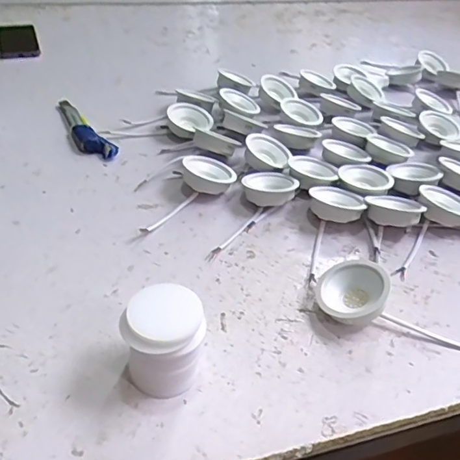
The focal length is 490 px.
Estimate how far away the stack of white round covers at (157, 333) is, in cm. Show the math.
Edges: (163, 283), (162, 397)
Physical size across the view ≈ 9.5 cm
Apparent size = √((163 − 162)² + (397 − 283)²) = 114 px
Distance = focal length × physical size / apparent size = 490 × 9.5 / 114 = 40.8 cm
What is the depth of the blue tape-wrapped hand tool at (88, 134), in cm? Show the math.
Edges: (58, 102), (116, 156)
Physical size across the view ≈ 11.9 cm
Apparent size = √((116 − 58)² + (156 − 102)²) = 79 px
Distance = focal length × physical size / apparent size = 490 × 11.9 / 79 = 73.8 cm
